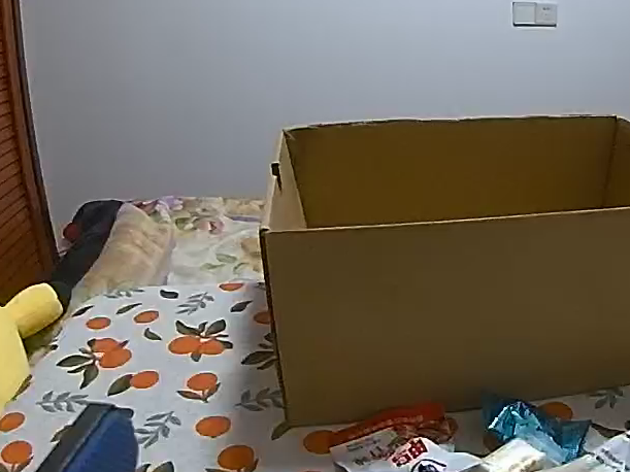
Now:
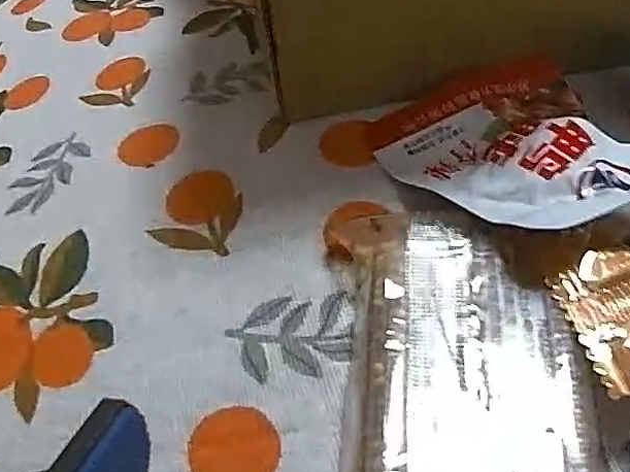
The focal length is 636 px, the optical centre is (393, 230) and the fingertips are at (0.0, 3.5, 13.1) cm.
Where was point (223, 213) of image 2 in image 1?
[246, 467]
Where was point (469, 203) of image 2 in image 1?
out of view
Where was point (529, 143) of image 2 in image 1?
[400, 449]
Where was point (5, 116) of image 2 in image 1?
[130, 390]
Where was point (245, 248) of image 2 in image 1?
out of view
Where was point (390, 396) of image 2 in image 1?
out of view
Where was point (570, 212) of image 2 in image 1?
out of view
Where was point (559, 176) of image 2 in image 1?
[404, 465]
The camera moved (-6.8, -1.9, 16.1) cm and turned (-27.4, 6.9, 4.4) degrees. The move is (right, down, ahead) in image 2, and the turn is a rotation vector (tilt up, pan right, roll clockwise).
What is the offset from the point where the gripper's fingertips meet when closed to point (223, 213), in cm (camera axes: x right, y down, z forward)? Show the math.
Match in image 1: (246, 467)
Lens distortion: too large to triangulate
Depth ≈ 17.1 cm
Right of the camera = (x - centre x) × depth / focal length = (223 - 393) × 17.1 / 636 = -4.6 cm
Down from the camera = (y - centre y) × depth / focal length = (213 - 230) × 17.1 / 636 = -0.5 cm
From the fingertips = (right, down, depth) - fingertips = (-4.6, -0.5, 17.1) - (0.0, 3.5, 13.1) = (-4.6, -4.0, 4.0) cm
Between the fingers? no
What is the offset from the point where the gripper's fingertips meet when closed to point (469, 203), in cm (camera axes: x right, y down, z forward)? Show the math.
Match in image 1: out of view, so can't triangulate
Depth ≈ 15.7 cm
Right of the camera = (x - centre x) × depth / focal length = (469 - 393) × 15.7 / 636 = 1.9 cm
Down from the camera = (y - centre y) × depth / focal length = (203 - 230) × 15.7 / 636 = -0.7 cm
From the fingertips = (right, down, depth) - fingertips = (1.9, -0.7, 15.7) - (0.0, 3.5, 13.1) = (1.9, -4.2, 2.6) cm
Between the fingers? no
